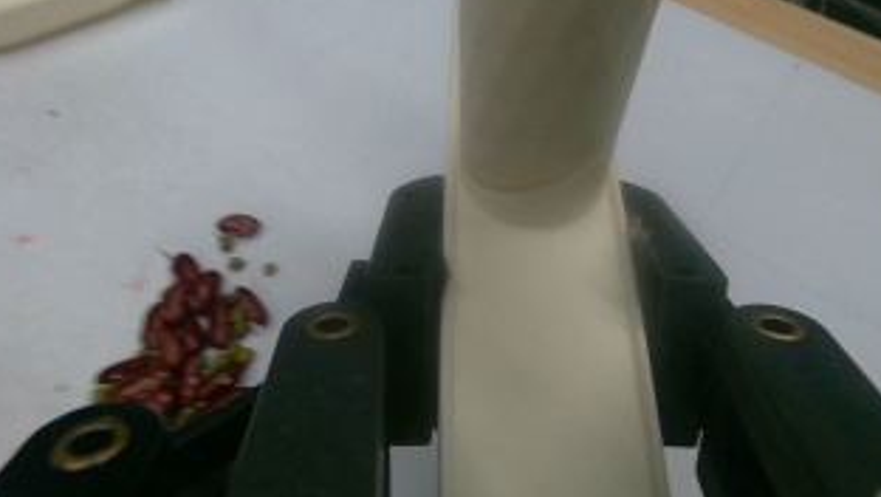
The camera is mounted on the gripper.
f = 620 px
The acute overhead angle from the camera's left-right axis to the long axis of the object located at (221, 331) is 78°.
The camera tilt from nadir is 37°.
